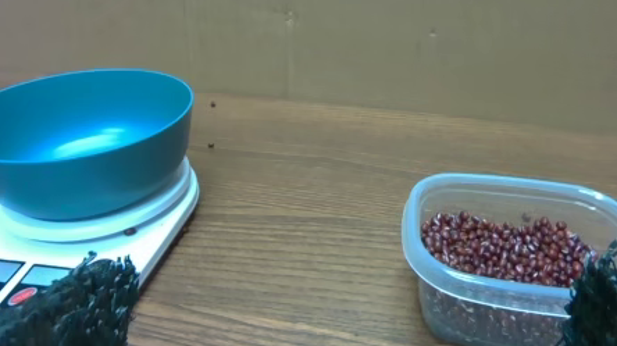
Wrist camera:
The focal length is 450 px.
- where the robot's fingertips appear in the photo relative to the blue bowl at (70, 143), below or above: below
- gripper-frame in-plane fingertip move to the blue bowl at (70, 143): left by 26cm, down by 12cm
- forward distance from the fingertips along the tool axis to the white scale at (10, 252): 18cm
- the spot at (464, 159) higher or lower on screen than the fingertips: higher
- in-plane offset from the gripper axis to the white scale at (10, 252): left by 25cm, down by 15cm
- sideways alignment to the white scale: left by 25cm
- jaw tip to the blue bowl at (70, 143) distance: 41cm
